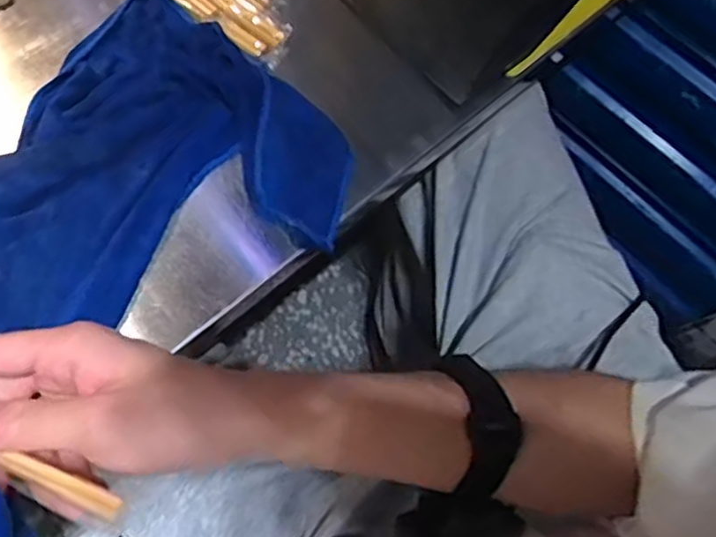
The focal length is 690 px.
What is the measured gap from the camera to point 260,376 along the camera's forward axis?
0.35 m

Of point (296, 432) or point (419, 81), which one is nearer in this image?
point (296, 432)

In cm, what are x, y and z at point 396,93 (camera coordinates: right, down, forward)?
(2.9, -13.6, 54.4)

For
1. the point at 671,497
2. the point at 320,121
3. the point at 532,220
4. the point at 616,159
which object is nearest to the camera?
the point at 671,497

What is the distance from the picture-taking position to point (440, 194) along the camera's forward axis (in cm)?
67.8

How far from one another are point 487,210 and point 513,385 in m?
0.26

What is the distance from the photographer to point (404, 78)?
0.53m

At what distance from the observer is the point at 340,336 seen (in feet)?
3.52

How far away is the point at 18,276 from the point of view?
0.40m

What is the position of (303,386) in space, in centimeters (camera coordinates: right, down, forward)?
(-2.9, 5.7, 35.8)

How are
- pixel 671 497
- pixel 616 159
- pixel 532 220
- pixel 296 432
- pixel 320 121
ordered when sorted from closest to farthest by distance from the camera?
pixel 296 432, pixel 671 497, pixel 320 121, pixel 532 220, pixel 616 159

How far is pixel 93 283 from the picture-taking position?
1.322 feet

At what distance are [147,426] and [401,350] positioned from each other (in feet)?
2.04

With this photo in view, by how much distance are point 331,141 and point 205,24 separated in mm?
125

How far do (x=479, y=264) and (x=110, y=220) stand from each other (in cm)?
34.5

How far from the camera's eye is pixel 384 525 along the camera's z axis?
541 mm

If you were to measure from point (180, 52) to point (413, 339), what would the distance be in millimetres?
526

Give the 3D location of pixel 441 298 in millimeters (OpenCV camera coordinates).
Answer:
(71, 24, 672)

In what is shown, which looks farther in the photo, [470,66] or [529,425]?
[470,66]

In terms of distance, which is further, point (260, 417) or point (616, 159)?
point (616, 159)

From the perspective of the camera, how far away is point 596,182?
94.8cm

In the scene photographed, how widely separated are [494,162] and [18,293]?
424 mm

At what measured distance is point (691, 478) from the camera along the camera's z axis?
0.38 metres
